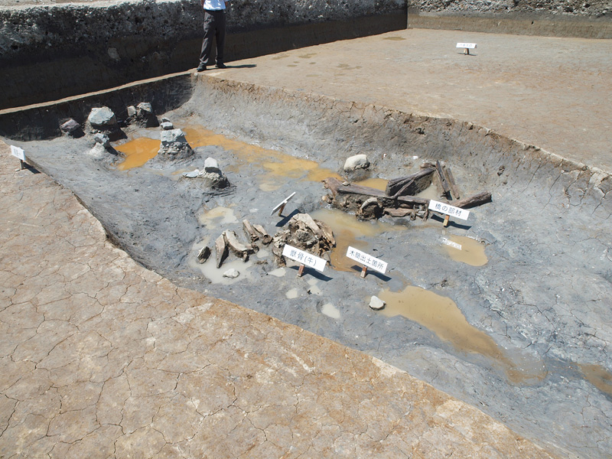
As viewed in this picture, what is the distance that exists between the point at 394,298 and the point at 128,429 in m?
2.55

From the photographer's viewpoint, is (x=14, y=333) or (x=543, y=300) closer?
(x=14, y=333)

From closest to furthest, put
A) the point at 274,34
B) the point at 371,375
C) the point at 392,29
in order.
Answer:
the point at 371,375 → the point at 274,34 → the point at 392,29

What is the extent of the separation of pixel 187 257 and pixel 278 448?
2.75m

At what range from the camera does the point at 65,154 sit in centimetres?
639

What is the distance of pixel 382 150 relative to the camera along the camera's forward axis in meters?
6.18

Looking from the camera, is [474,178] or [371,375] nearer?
[371,375]

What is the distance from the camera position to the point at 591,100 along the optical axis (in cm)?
595

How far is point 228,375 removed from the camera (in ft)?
8.07

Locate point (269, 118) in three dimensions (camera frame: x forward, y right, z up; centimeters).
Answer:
(717, -64, 197)

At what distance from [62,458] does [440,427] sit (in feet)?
6.47

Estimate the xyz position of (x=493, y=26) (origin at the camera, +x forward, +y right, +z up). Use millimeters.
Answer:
(10562, 4880, 5299)

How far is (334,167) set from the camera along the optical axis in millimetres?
6250

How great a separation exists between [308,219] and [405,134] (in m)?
2.32

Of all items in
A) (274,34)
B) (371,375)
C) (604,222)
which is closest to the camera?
(371,375)

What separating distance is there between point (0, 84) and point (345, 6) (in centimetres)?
800

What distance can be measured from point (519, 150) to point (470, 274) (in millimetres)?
1926

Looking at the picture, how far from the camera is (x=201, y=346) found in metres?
2.63

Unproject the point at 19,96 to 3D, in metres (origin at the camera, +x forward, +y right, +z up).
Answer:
(6.91, -4.89, 2.27)

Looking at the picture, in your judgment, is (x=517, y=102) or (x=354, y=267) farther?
(x=517, y=102)

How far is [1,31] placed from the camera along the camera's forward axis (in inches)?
257

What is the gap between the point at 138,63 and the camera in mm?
8094

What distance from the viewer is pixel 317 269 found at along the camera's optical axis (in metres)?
3.86
